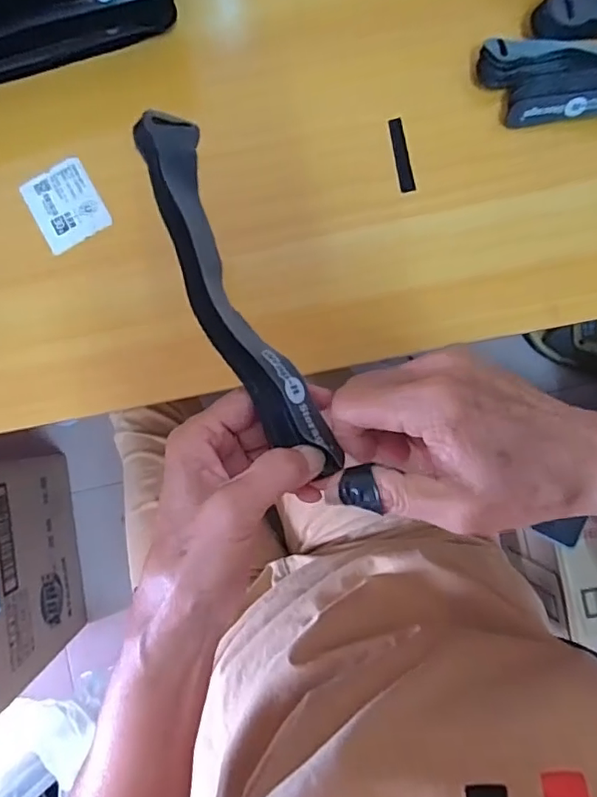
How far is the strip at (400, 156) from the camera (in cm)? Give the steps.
Opposite edges: (392, 118), (409, 193)
True size ≈ 5.4 cm
Size in the image = √((409 − 392)² + (193 − 118)²) = 77 px
Focal length ≈ 530 px
Depth = focal length × true size ÷ size in the image = 530 × 5.4 ÷ 77 = 37.2 cm
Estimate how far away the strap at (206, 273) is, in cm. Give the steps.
Opposite edges: (159, 113), (323, 477)
True size ≈ 19.1 cm
Size in the image = √((323 − 159)² + (477 − 113)²) = 399 px
Depth = focal length × true size ÷ size in the image = 530 × 19.1 ÷ 399 = 25.4 cm
